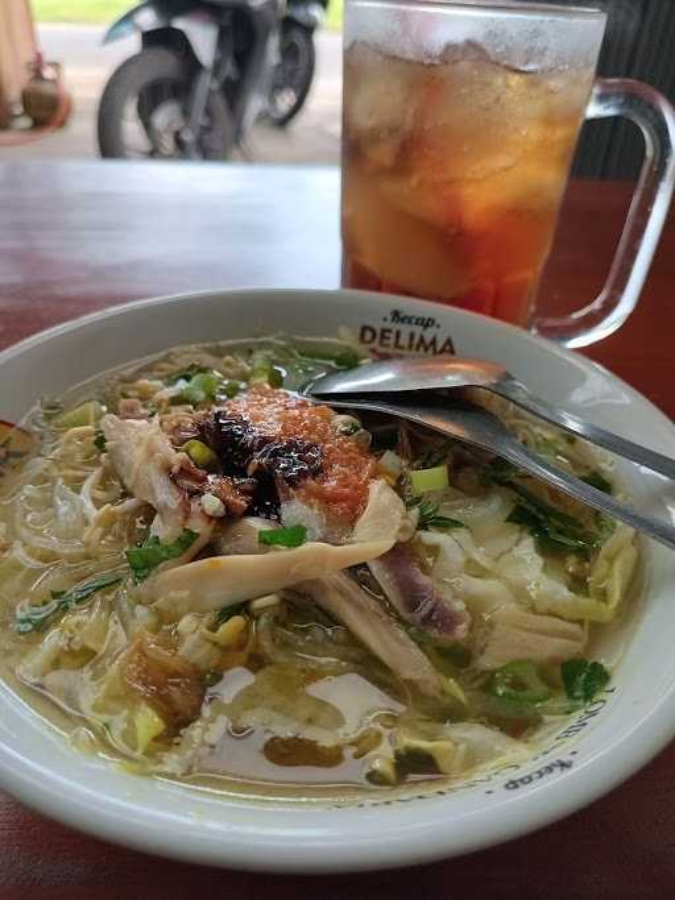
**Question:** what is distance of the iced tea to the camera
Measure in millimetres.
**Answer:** Somewhere near 424 millimetres.

